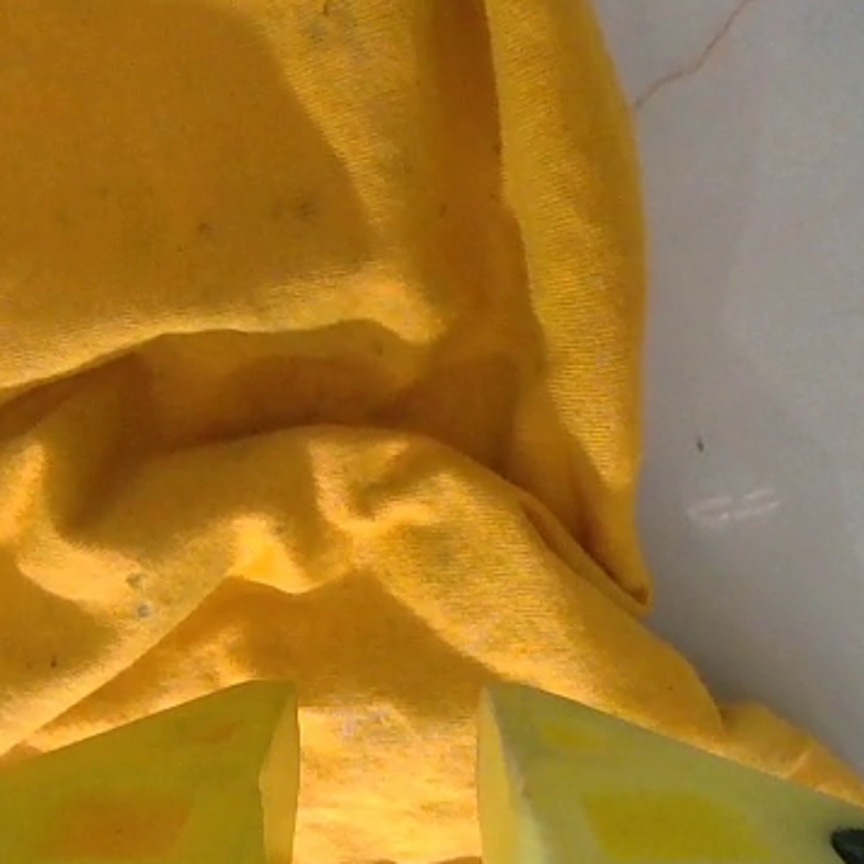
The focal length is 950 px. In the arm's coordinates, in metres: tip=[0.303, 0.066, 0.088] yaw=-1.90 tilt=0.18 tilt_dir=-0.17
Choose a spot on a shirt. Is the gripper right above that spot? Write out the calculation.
Shirt: at (93, 170)
Where the gripper would land: (400, 496)
Error right in the picture ≈ -0.049 m
Error up in the picture ≈ 0.048 m
Picture right, in the arm's axes = (cos(yaw), sin(yaw)) = (cos(-1.90), sin(-1.90)) = (-0.323, -0.946)
Picture up, in the arm's axes = (-sin(yaw), cos(yaw)) = (0.946, -0.323)
Move = error right · picture right + error up · picture up = -0.049 · (-0.323, -0.946) + 0.048 · (0.946, -0.323) = (0.061, 0.031) m
Target = tip + move = (0.303, 0.066) + (0.061, 0.031) = (0.364, 0.097) m
Distance to move = √(0.061² + 0.031²) = 0.068 m
Lined up (within 0.02 m)? 0.068 ≥ 0.02, so no
